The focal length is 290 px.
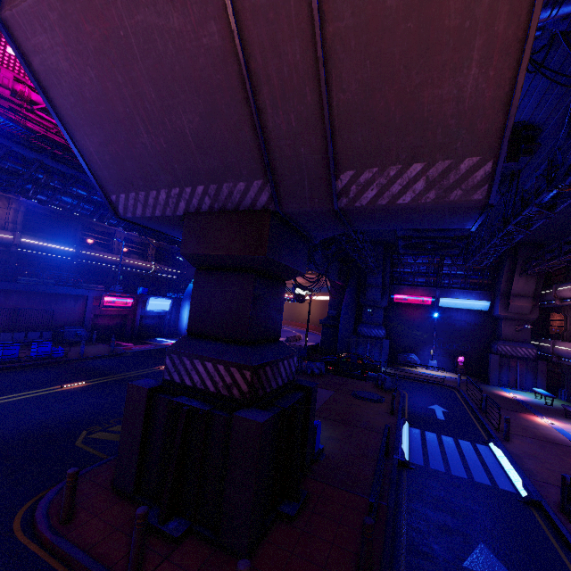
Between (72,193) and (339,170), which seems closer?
(339,170)

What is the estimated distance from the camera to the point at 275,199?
263 inches

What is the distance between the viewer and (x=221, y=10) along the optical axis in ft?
15.9

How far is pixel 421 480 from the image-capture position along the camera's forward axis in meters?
9.61

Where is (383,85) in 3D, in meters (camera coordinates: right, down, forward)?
(1.61, -3.29, 4.70)

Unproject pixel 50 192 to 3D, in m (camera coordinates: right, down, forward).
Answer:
(-15.68, -6.22, 19.05)

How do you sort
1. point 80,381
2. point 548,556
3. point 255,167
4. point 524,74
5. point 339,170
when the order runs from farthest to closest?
point 80,381 > point 548,556 > point 255,167 > point 339,170 > point 524,74

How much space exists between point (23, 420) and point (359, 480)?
12336 mm

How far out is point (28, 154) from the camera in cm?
1627

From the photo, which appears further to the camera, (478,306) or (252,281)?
(478,306)

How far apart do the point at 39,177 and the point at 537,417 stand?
34017mm

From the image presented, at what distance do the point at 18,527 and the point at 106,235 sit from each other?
111 ft

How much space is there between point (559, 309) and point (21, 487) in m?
36.1

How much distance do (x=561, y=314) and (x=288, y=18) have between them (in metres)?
32.8

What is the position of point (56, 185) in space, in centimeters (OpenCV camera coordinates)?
(-1487, -652, 1855)

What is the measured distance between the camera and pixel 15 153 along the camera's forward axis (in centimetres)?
1639

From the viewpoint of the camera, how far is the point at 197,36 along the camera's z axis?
5203mm

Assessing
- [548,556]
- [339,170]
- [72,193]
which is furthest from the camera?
[72,193]

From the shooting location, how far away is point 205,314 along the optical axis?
7.89 metres

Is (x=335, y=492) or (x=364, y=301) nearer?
(x=335, y=492)

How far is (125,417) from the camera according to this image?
7.40m

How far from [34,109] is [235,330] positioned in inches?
1184

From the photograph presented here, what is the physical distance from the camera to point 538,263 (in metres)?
22.1
